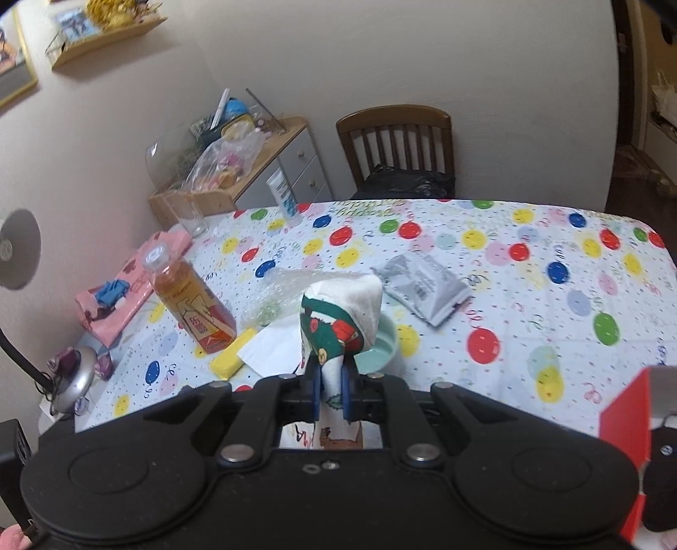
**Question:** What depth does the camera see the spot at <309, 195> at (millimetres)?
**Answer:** 1187 millimetres.

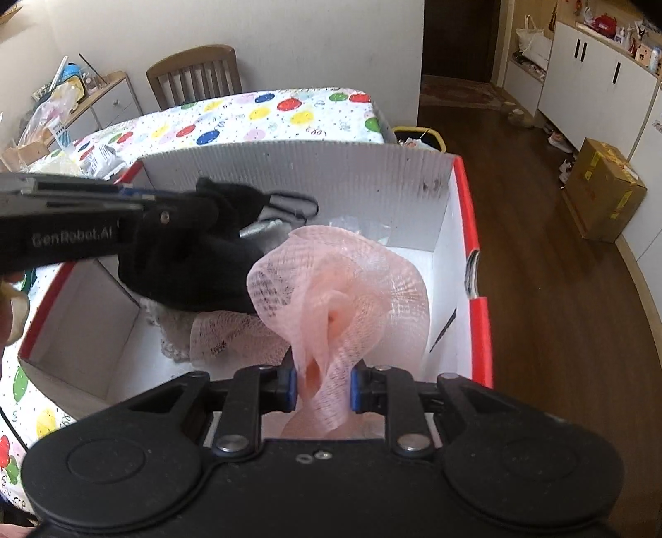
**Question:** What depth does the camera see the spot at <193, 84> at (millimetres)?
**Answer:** 1029 millimetres.

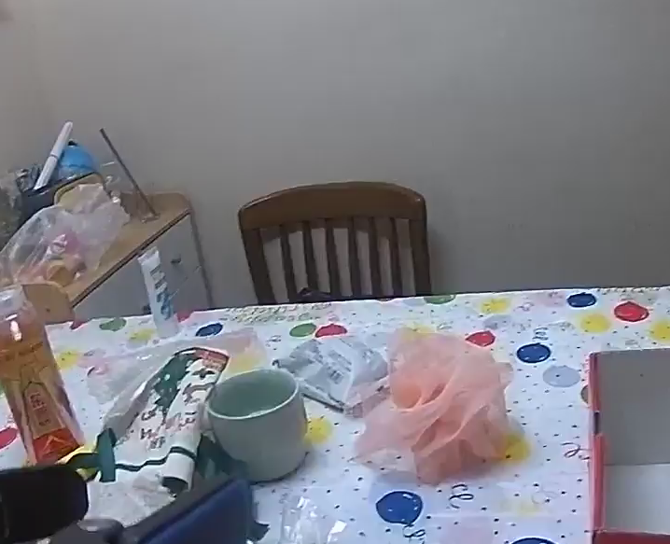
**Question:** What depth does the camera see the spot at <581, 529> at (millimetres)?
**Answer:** 460 millimetres.

